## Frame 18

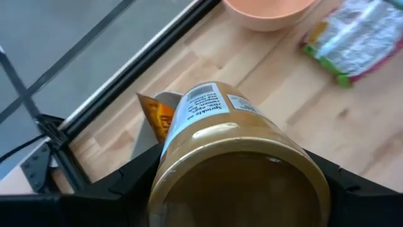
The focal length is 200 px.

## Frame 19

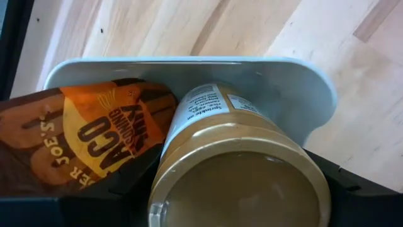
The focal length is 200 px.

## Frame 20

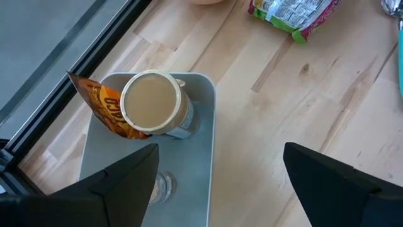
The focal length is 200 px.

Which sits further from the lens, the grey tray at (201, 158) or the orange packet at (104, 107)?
The grey tray
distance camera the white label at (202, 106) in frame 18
About 9.3 cm
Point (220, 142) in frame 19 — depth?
About 5.9 cm
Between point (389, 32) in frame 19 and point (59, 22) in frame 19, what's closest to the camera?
Point (389, 32) in frame 19
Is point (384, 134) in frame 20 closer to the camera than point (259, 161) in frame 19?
No
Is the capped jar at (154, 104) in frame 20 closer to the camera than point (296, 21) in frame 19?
No
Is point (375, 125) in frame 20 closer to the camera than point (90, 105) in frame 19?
No
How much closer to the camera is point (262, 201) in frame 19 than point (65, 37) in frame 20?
139.9 cm
